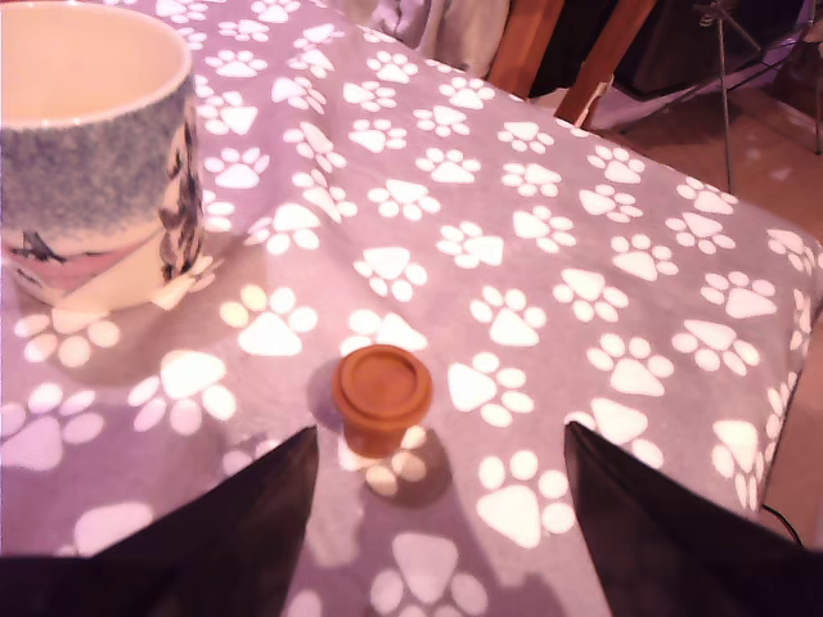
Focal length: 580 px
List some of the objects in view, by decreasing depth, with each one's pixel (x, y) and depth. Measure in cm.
- wooden chair: [531, 25]; 47.5 cm
- paw print tablecloth: [361, 188]; 28.6 cm
- blue and white mug: [100, 190]; 17.6 cm
- small terracotta pot: [381, 392]; 17.0 cm

